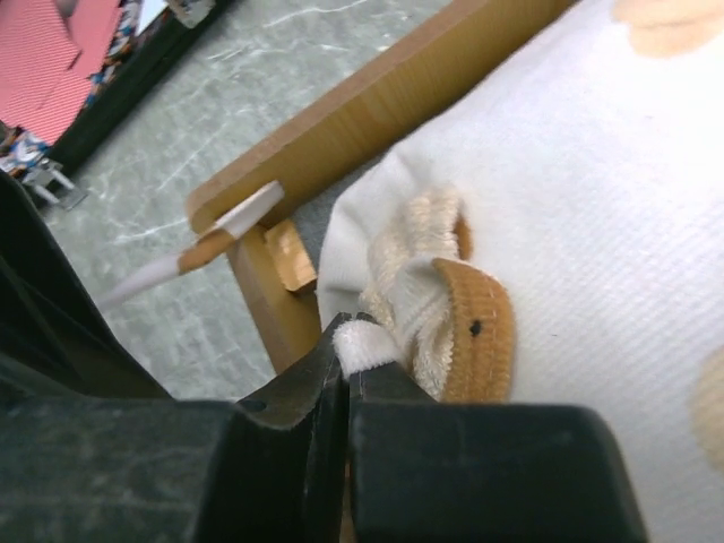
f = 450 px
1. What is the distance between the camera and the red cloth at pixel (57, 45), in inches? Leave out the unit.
15.0
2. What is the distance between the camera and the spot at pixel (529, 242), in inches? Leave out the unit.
3.8
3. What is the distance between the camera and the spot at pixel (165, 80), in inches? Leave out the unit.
14.4
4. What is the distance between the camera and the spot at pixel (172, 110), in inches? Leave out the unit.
14.0
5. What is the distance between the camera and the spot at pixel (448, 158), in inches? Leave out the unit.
4.6
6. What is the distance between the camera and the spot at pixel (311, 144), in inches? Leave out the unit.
6.8
